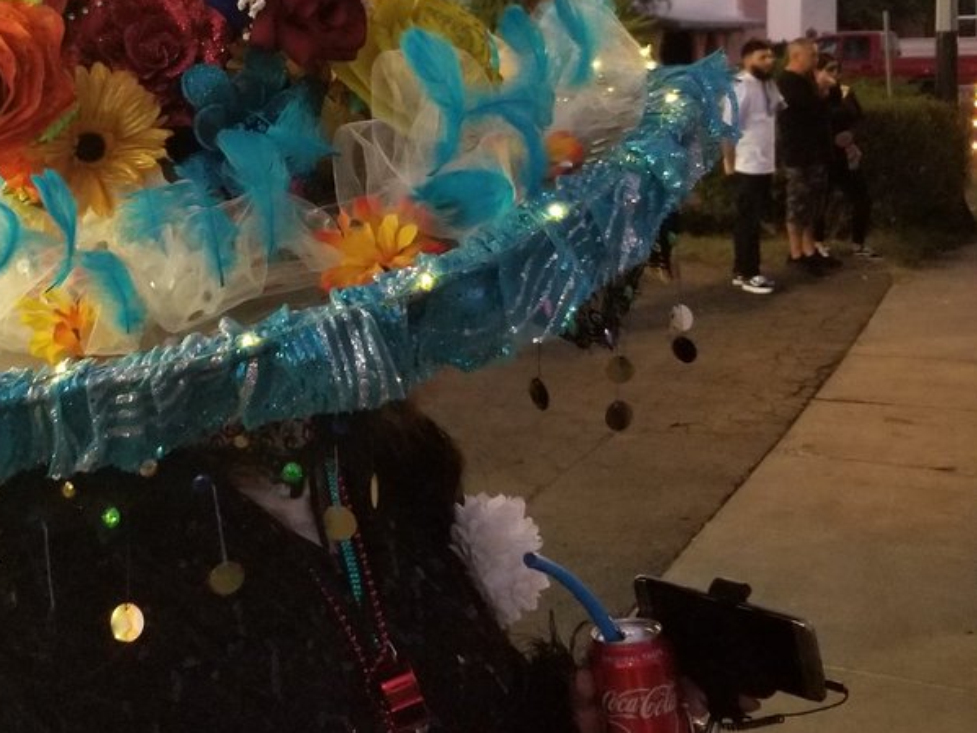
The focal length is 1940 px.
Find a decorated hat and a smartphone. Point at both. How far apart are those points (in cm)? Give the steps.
Decorated hat: at (162, 66), depth ~ 111.2 cm
Smartphone: at (734, 640), depth ~ 133.5 cm
Gap in the image plane ~ 54.2 cm
Depth gap = 133.5 - 111.2 = 22.3 cm
Distance = sqrt(gap in the image plane**2 + depth gap**2) = sqrt(54.2**2 + 22.3**2) = 58.6 cm
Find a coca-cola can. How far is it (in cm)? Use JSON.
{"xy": [641, 712], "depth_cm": 129.9}
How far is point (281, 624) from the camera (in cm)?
115.6
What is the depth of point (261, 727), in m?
1.14
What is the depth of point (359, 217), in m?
1.08
